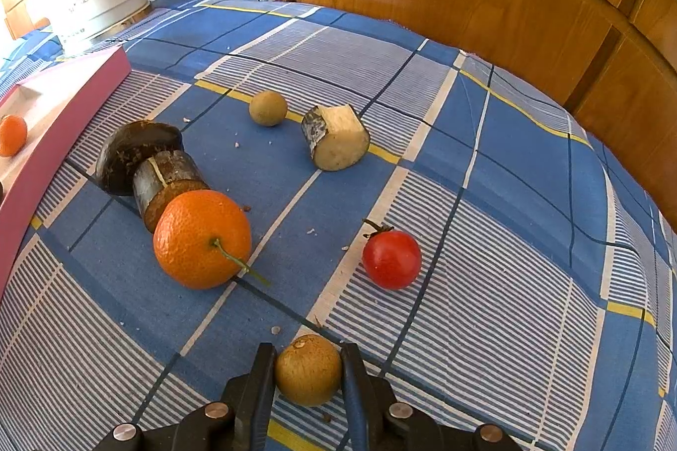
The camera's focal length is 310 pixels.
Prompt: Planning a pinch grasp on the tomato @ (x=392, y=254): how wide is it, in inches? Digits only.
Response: 1.0

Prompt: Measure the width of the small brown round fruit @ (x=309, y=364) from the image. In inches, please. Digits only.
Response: 1.0

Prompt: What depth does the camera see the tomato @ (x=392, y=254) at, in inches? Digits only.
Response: 4.9

